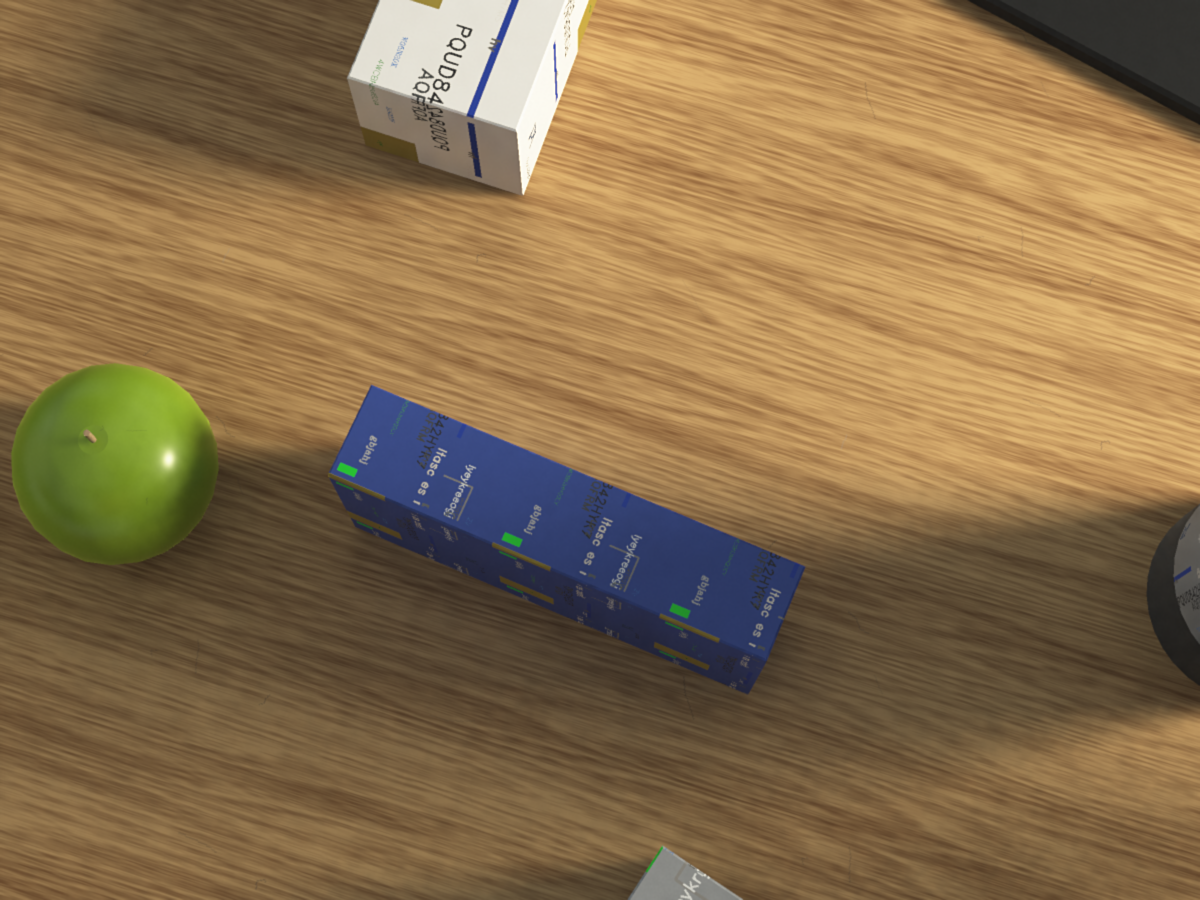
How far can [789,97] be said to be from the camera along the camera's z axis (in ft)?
2.876

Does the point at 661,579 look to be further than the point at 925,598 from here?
No

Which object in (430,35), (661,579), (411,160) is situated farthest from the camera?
(411,160)

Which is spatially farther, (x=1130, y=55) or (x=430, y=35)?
(x=1130, y=55)

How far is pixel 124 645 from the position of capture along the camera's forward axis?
812 millimetres

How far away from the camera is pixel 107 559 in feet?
2.551

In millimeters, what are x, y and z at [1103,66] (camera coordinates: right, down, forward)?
(224, -171, 873)

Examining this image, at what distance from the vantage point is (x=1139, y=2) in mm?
876

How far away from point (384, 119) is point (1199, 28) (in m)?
0.364

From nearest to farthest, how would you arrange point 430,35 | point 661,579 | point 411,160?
point 661,579
point 430,35
point 411,160

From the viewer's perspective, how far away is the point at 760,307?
0.851m

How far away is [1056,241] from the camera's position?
33.83 inches

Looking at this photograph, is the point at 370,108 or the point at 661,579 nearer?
the point at 661,579

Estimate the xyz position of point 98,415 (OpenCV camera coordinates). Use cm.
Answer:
(-19.5, -1.3, 76.0)

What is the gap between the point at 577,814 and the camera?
2.607 ft

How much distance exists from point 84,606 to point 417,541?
14.5 centimetres

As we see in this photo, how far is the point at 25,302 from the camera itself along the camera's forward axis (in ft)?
2.790

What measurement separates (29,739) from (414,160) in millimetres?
296

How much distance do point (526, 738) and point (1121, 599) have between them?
10.02 inches

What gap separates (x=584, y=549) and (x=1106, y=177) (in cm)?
31.0

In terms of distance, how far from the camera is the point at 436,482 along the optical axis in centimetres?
73.7

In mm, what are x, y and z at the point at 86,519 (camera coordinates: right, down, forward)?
(-199, 27, 759)

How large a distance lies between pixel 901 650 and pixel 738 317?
0.522ft
